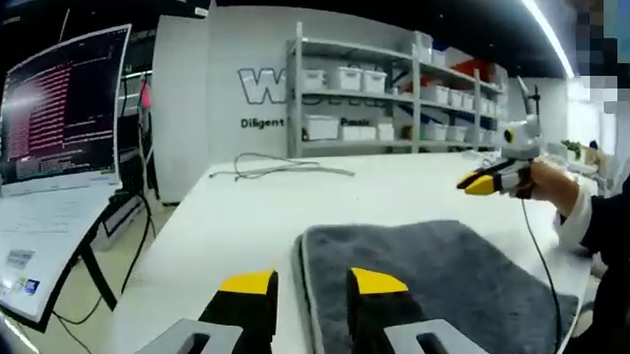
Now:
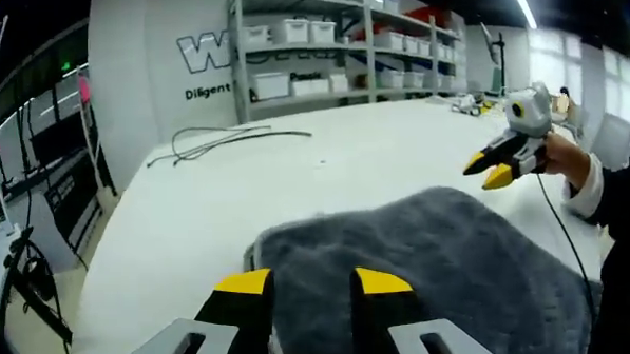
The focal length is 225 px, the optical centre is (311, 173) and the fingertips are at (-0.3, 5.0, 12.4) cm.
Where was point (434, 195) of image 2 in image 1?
[442, 225]
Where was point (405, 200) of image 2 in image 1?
[419, 226]
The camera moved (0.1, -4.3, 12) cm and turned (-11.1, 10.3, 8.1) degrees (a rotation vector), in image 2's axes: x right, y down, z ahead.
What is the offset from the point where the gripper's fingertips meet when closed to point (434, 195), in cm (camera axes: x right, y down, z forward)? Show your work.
Same point in image 1: (442, 225)
Lens distortion: too large to triangulate
Estimated depth ≈ 30.1 cm
Right of the camera ≈ 18.6 cm
Down from the camera ≈ 3.3 cm
Offset = (right, down, depth) − fingertips = (18.6, 3.3, 30.1) − (-0.3, 5.0, 12.4) = (18.9, -1.7, 17.7) cm
Is that point where the fingertips would close? no
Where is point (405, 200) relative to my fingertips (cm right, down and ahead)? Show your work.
Same point in image 1: (419, 226)
Lens distortion: too large to triangulate
Estimated depth ≈ 30.0 cm
Right of the camera ≈ 13.6 cm
Down from the camera ≈ 3.9 cm
Offset = (right, down, depth) − fingertips = (13.6, 3.9, 30.0) − (-0.3, 5.0, 12.4) = (13.9, -1.1, 17.6) cm
Is that point where the fingertips would close? no
